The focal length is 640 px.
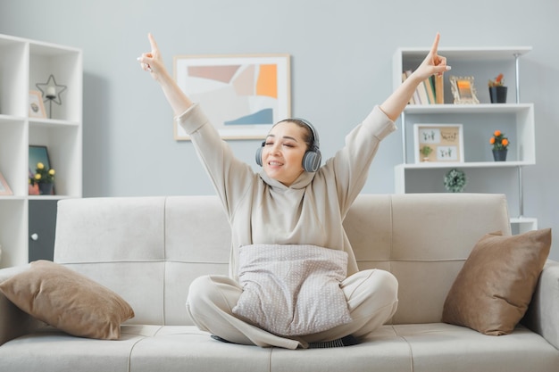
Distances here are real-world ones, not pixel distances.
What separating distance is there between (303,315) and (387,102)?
776 mm

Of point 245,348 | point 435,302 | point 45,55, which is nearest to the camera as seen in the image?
point 245,348

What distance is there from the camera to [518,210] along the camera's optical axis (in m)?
3.93

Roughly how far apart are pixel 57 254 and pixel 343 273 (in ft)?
3.65

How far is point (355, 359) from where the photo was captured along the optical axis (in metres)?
1.81

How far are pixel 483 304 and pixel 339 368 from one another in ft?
1.85

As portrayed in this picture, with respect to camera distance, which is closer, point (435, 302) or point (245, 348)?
point (245, 348)

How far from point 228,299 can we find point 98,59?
2575mm

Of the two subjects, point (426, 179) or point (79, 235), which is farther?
point (426, 179)

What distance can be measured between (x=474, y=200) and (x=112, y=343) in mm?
1406

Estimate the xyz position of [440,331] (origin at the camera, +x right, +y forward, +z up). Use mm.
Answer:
(527, 2100, -476)

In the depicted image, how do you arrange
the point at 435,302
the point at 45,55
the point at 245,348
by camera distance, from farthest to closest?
the point at 45,55
the point at 435,302
the point at 245,348

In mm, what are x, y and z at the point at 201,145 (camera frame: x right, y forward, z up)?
(-267, 2193, 137)

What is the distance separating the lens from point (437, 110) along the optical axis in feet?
12.4

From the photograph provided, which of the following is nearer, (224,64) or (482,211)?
(482,211)

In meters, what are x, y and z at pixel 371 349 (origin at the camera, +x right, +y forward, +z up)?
(0.26, 1.85, -0.47)

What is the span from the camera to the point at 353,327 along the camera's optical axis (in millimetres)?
1938

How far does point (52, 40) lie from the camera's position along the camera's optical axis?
4.03 metres

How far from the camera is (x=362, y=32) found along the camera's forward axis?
13.0 feet

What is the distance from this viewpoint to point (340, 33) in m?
3.95

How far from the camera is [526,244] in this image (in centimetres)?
205

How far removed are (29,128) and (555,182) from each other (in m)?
3.24

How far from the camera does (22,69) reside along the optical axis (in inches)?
142
